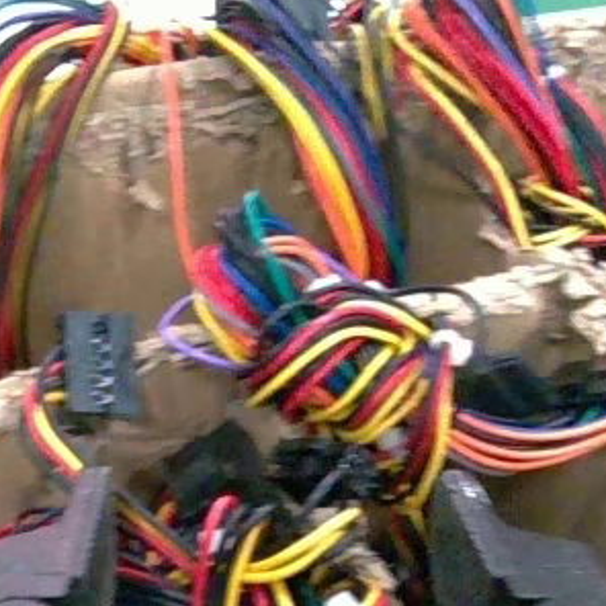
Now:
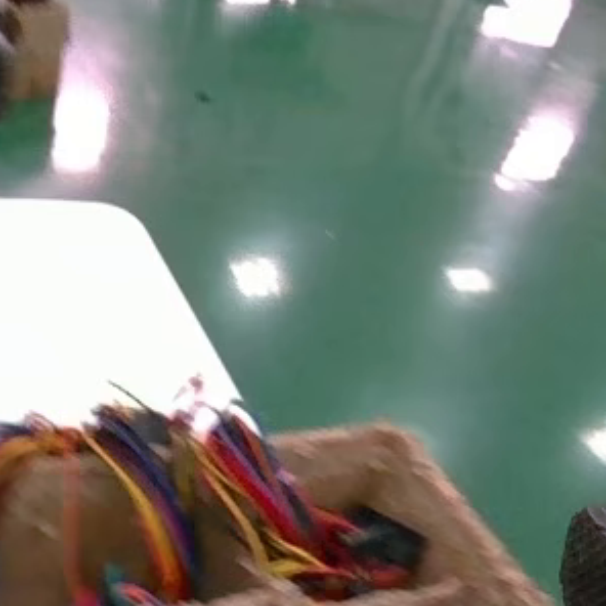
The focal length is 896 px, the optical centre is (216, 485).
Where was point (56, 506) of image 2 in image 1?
[151, 149]
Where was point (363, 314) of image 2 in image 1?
hidden
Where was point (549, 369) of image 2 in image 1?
out of view
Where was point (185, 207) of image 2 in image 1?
out of view
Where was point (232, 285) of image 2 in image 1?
hidden
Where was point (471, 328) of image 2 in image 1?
out of view
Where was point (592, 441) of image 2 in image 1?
out of view
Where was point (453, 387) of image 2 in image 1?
out of view
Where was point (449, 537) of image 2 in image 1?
out of view
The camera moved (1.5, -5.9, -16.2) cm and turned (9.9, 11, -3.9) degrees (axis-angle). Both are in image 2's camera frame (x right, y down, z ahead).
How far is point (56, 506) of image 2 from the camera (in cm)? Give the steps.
In image 1: (151, 149)
Lens distortion: small
Corrected for the turn = (151, 149) rotated by (-9.9, -11, 3.9) degrees = (-1, 300)
Shift in y = 300 − 506 = -206 px
Pixels from centre = 300 − 485 = -185 px
Depth = (focal length × move down − pixels from centre × move ahead) ÷ shift = (896 × (-5.9) − (-185) × (-16.2)) ÷ (-206) = (-5286.4 − 2997) ÷ (-206) = -8283.4 ÷ (-206) = 40.2 cm
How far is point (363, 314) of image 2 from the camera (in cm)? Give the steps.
In image 1: hidden, so can't triangulate
Estimated depth ≈ 224.2 cm
